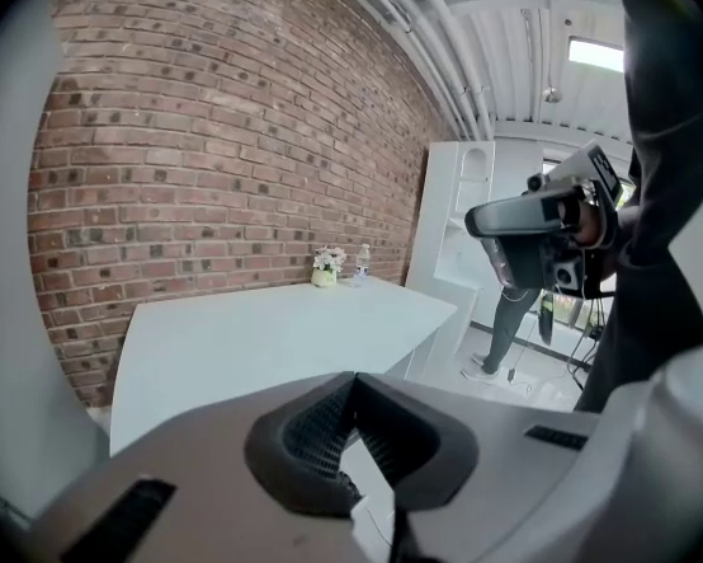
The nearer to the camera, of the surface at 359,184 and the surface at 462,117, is the surface at 359,184.
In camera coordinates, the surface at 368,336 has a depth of 54 cm.
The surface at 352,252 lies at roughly 113 cm from the camera.
